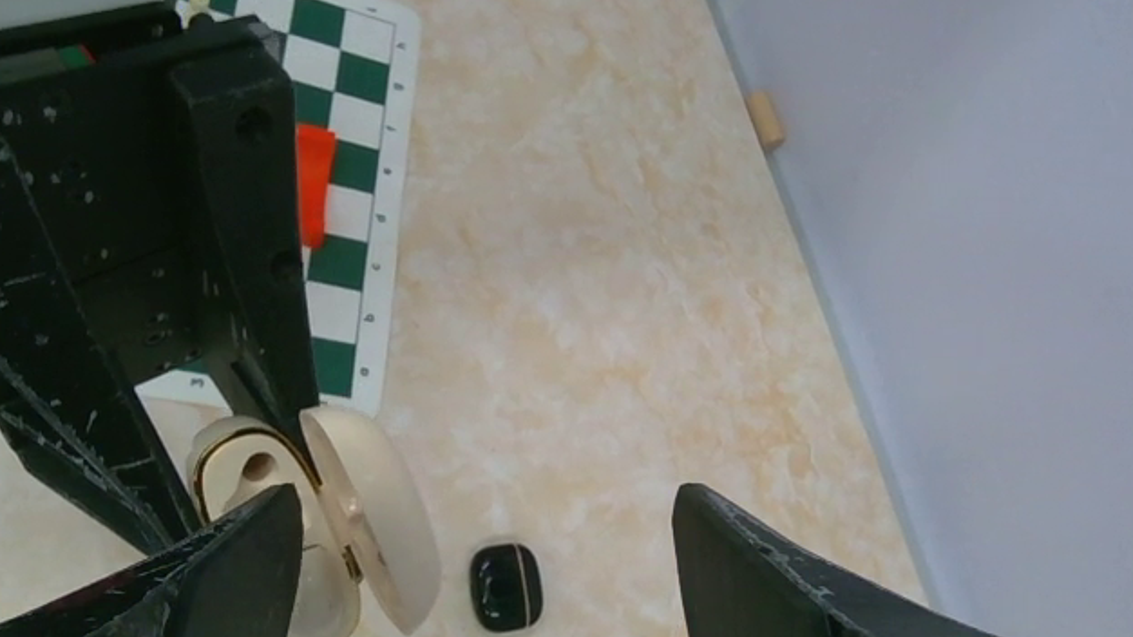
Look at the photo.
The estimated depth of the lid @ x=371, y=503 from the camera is 152 millimeters.
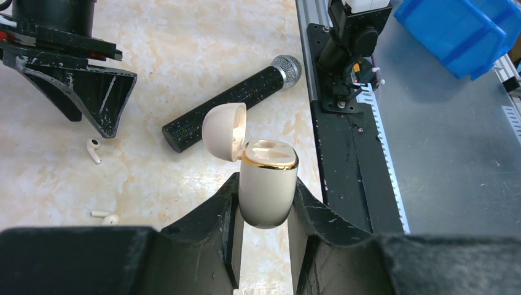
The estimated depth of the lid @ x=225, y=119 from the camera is 119 millimeters.
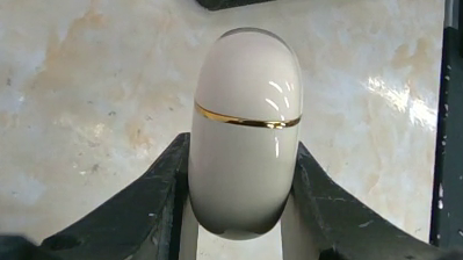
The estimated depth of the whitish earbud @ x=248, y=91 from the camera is 97 millimeters.
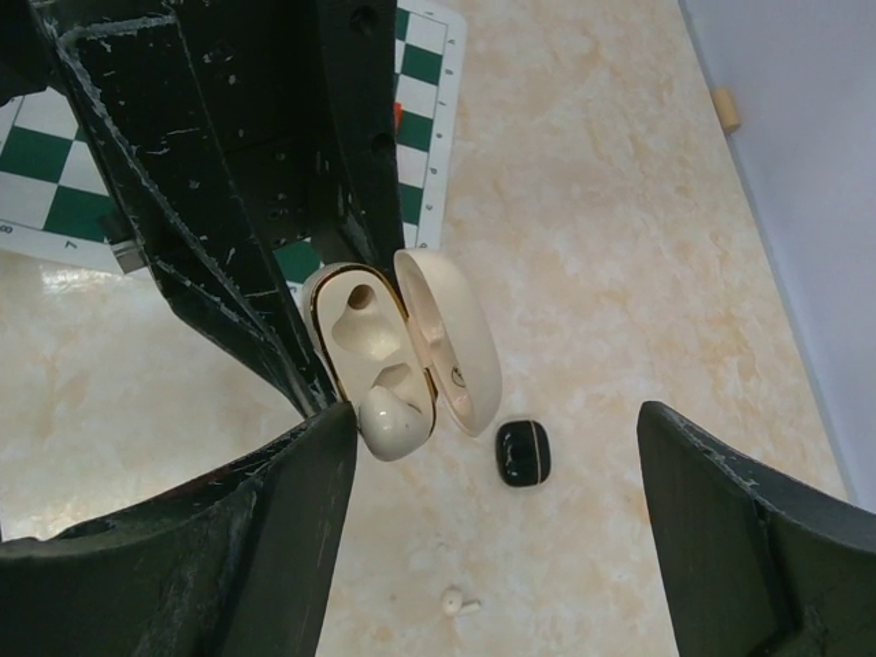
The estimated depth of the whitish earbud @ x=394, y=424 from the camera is 150 millimeters.
